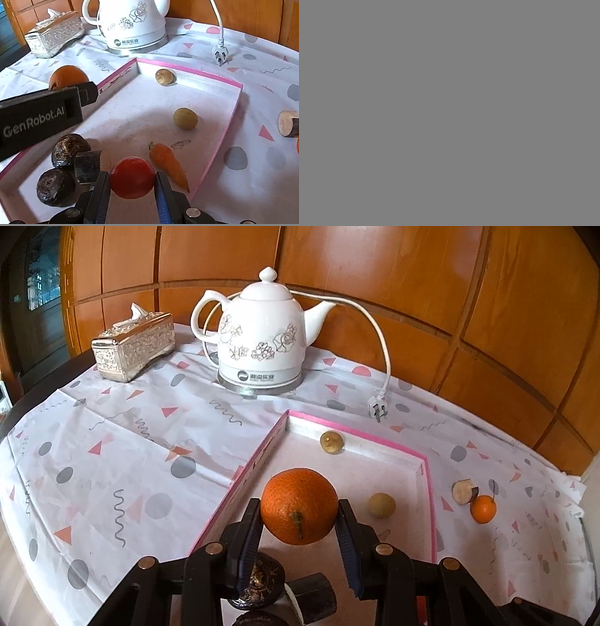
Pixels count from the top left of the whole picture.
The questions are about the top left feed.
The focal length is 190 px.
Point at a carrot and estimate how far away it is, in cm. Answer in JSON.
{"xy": [168, 163], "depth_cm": 17.7}
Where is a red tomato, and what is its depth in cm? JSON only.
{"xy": [132, 177], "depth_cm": 11.6}
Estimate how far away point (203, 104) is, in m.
0.246
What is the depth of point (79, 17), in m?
0.535
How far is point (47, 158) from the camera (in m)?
0.228
